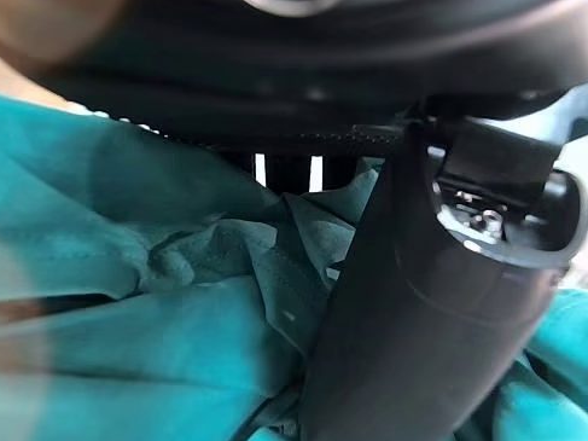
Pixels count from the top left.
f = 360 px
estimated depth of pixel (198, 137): 7.6 cm
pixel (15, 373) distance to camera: 8.7 cm
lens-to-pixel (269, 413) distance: 7.8 cm
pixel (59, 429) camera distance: 8.4 cm
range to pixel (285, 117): 6.5 cm
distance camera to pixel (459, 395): 6.5 cm
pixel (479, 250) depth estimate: 5.1 cm
